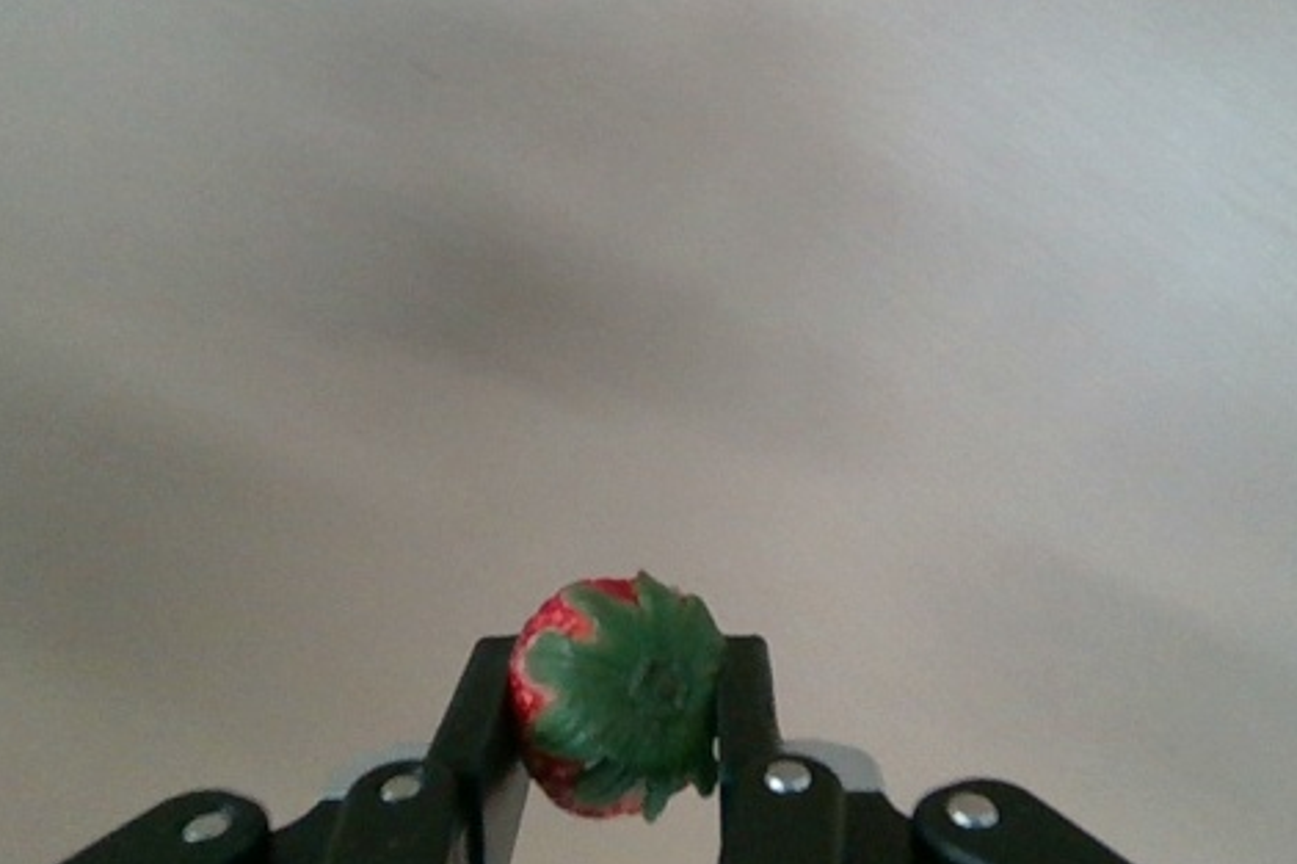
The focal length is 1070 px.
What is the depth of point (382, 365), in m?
0.301
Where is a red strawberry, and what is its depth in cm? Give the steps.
Pixel: (619, 652)
Edges: (610, 816), (621, 582)
Span in the image = sqrt((621 - 610)**2 + (816 - 582)**2) = 234 px
True span ~ 3.0 cm
Depth = focal length * true span / span in the image = 1070 * 3.0 / 234 = 13.7 cm
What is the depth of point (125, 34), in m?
0.291
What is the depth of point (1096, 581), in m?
0.286
